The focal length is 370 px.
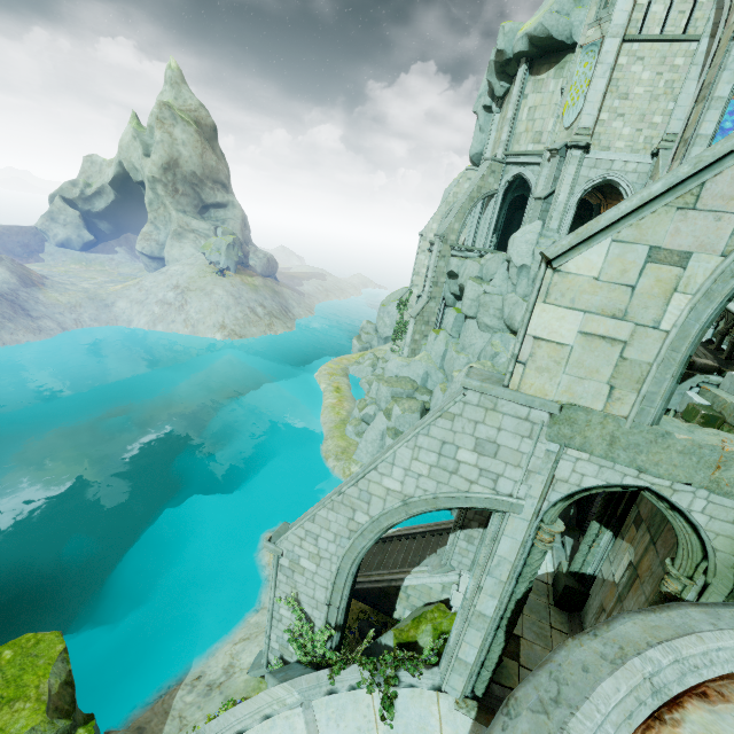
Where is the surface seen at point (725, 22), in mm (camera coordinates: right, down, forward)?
(14526, -13969, 14875)

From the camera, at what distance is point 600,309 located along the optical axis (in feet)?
18.2

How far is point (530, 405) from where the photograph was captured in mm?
6242

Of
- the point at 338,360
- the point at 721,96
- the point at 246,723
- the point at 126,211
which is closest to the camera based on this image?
the point at 246,723

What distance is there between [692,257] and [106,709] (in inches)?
753

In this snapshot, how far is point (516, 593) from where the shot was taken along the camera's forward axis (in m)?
7.66

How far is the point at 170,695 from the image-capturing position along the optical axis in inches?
460

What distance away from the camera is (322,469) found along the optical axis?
24.4 metres

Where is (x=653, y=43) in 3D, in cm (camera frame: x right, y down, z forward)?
(1445, -1636, 1853)

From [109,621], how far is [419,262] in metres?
33.4

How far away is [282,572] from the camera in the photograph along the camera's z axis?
32.3ft

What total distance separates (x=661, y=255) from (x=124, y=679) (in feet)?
62.7

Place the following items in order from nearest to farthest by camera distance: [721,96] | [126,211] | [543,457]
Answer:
[543,457]
[721,96]
[126,211]

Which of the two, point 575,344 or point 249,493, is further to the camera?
point 249,493

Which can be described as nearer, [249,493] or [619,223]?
[619,223]

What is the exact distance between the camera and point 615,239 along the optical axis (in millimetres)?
5273

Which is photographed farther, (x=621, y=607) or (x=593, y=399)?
(x=621, y=607)

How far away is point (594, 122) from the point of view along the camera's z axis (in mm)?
19797

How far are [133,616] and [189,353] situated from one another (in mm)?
32186

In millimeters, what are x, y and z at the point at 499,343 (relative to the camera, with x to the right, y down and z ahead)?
(8606, -1527, 23844)

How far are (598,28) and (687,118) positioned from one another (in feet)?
26.8

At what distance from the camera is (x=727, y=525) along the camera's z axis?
565cm

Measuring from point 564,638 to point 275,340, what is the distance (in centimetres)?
4466
